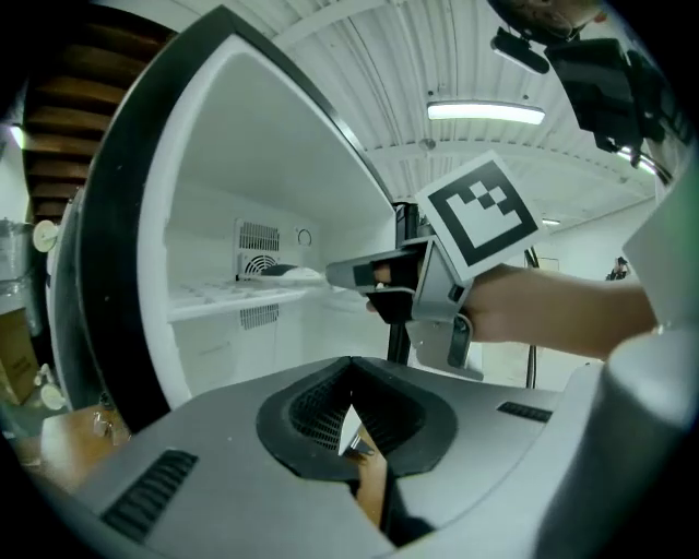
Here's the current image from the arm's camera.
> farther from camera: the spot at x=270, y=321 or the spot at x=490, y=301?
The spot at x=270, y=321 is more distant.
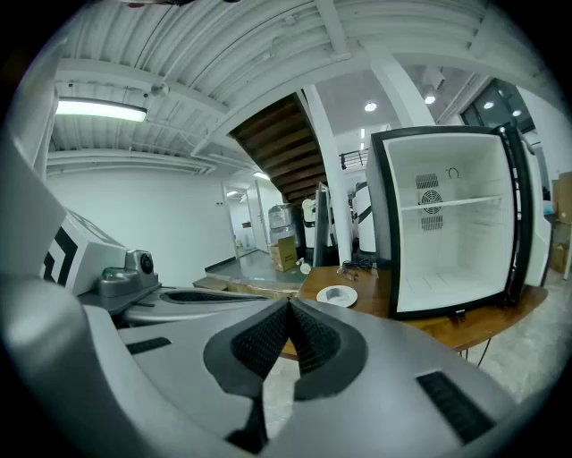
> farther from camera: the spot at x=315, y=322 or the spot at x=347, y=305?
The spot at x=347, y=305 is more distant.
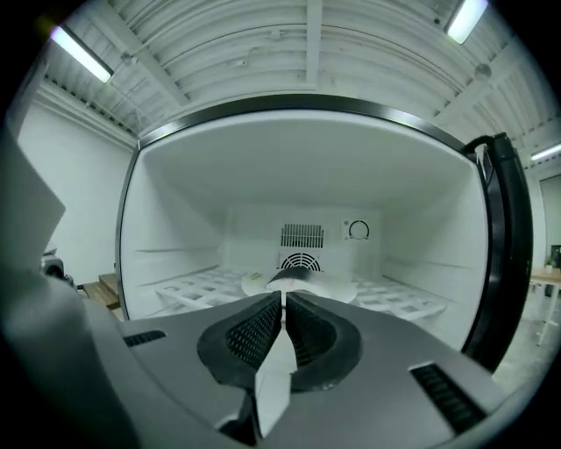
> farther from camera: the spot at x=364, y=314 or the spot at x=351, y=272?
The spot at x=351, y=272 is more distant.
